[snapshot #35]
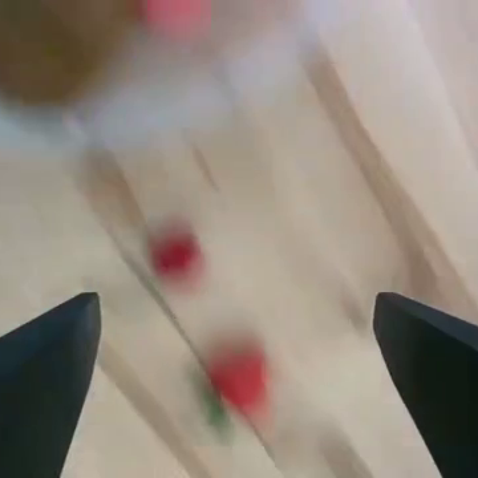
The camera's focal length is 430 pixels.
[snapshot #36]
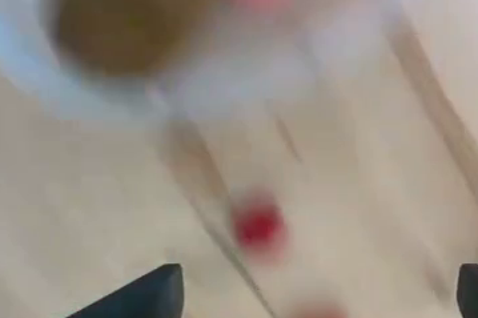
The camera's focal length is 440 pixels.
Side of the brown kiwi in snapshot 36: left.
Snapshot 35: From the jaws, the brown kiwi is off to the left as seen in the photo.
